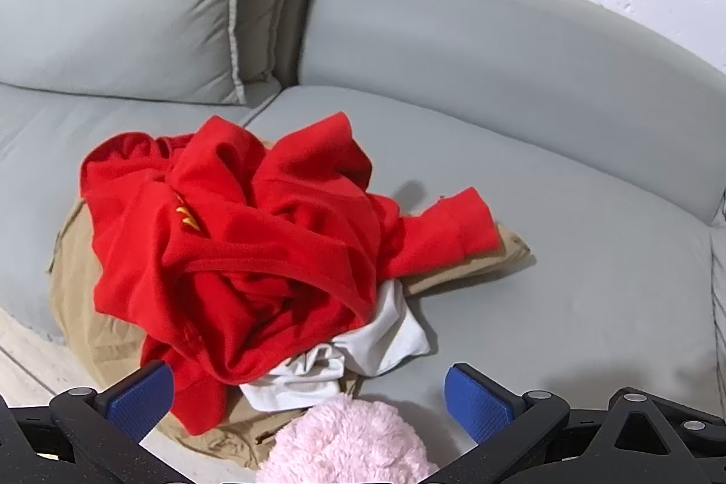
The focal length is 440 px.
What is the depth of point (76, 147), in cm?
64.5
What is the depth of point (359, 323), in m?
0.351
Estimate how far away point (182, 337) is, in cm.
29.6
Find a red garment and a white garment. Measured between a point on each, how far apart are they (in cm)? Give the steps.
Red garment: at (243, 256), depth ≈ 29.8 cm
White garment: at (302, 380), depth ≈ 32.1 cm
Gap across the image ≈ 10.1 cm
Depth gap = 32.1 - 29.8 = 2.3 cm
Distance = √(gap across the image² + depth gap²) = √(10.1² + 2.3²) = 10.4 cm
